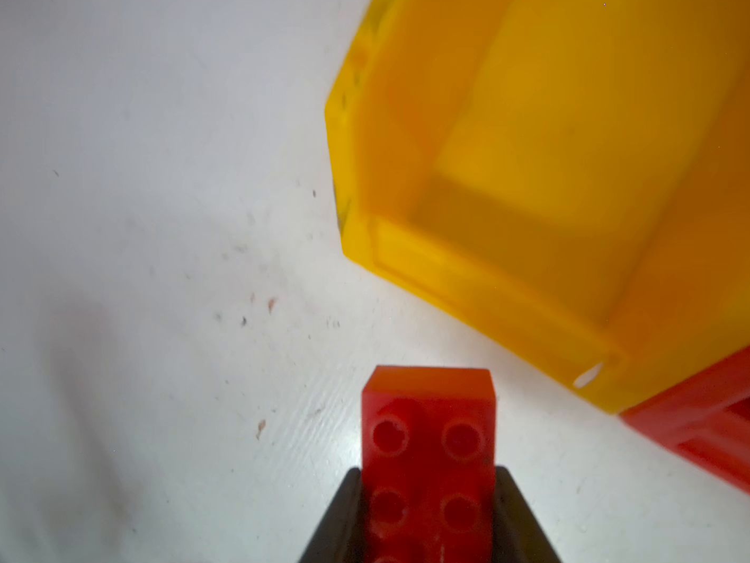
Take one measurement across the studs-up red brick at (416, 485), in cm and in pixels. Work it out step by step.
Actual size ~ 3.0 cm
Endpoints: (363, 485), (494, 485)
Apparent size = 494 - 363 = 131 px
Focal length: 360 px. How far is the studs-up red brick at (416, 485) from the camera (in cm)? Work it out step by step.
Distance = focal length * actual size / apparent size = 360 * 3.0 / 131 = 8.2 cm
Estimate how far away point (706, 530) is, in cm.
14.7
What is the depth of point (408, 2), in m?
0.097
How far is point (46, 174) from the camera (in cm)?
23.5
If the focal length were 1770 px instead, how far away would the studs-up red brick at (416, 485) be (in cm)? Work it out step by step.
Distance = focal length * actual size / apparent size = 1770 * 3.0 / 131 = 40.5 cm
